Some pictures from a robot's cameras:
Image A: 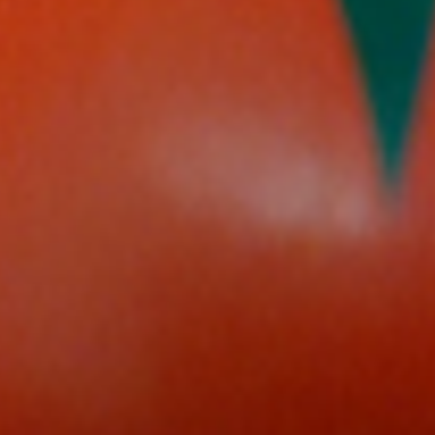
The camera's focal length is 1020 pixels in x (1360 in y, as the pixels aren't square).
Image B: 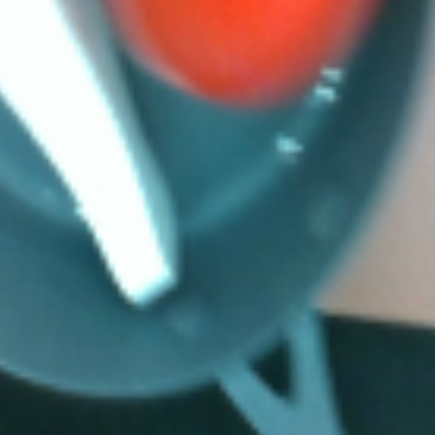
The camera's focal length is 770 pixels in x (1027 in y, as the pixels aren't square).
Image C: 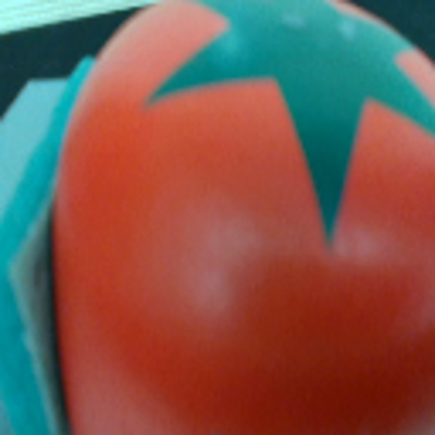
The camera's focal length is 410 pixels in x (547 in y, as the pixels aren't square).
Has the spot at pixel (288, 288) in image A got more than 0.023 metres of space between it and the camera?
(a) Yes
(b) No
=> (a)
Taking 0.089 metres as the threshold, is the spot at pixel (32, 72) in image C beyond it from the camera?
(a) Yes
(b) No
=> (a)
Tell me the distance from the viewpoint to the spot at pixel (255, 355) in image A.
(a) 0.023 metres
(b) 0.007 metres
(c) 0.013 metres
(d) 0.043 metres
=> (d)
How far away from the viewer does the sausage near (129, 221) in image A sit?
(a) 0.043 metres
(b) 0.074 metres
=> (a)
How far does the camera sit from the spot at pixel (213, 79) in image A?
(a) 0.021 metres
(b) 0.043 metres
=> (b)
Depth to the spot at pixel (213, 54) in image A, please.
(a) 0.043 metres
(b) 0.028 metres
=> (a)
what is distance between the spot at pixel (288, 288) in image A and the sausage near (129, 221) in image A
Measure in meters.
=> 0.007 metres
